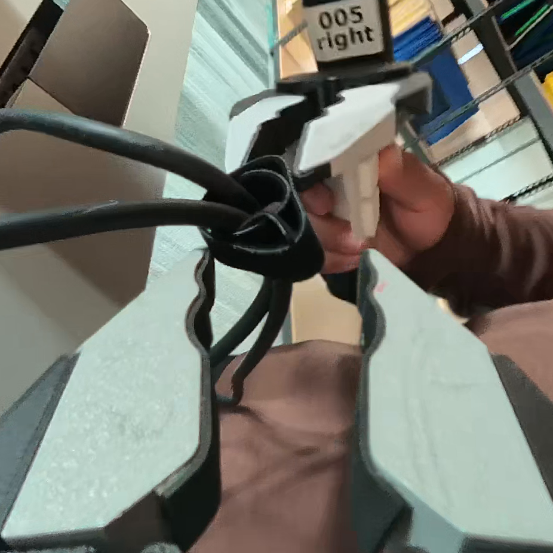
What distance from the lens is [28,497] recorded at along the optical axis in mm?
66

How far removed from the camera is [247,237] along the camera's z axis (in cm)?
14.3

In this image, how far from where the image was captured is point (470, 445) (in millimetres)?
73

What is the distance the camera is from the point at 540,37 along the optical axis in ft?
7.122

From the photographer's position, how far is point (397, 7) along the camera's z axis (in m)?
2.780

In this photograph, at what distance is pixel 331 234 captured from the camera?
26.1 cm

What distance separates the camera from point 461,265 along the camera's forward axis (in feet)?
1.049

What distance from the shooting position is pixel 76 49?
1.714ft
